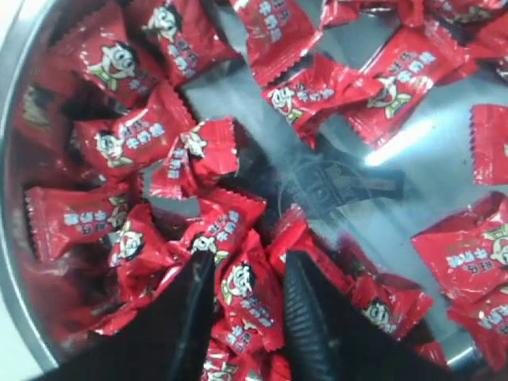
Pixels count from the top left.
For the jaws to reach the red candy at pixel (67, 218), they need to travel 6.4cm to the left, 0.8cm up and 2.4cm forward.
